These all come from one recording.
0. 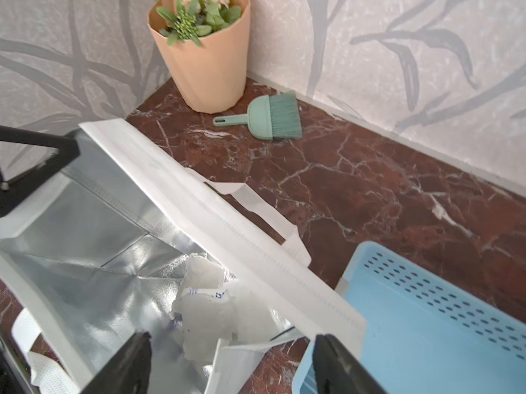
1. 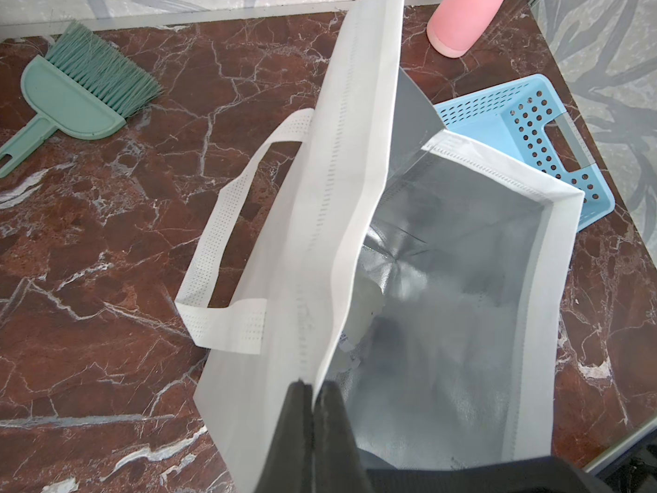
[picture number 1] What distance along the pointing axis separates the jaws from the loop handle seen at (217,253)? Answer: approximately 10.0 in
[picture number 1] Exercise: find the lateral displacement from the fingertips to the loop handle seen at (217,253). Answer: 4.6 in to the left
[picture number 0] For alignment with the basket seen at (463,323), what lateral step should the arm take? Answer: 12.4 in to the right
